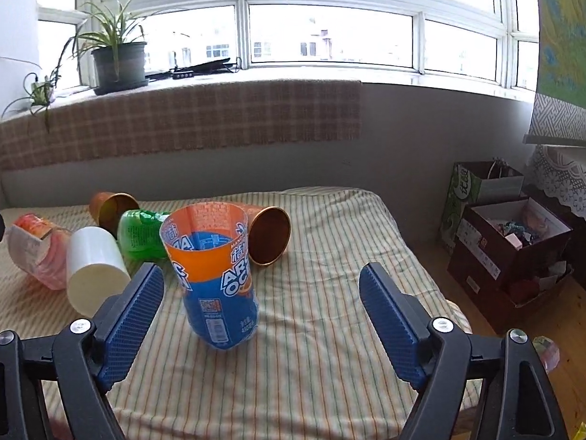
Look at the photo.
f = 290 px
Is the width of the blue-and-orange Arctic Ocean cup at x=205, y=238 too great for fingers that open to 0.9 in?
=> yes
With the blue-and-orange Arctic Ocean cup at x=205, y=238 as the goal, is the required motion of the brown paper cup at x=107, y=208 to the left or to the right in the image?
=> right
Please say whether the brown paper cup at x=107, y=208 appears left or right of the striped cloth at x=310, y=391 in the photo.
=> left
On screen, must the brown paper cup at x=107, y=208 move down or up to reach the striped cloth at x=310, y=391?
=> down
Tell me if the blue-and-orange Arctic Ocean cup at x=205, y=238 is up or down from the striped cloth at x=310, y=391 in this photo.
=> up
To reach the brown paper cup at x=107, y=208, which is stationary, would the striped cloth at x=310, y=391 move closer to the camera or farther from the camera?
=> farther
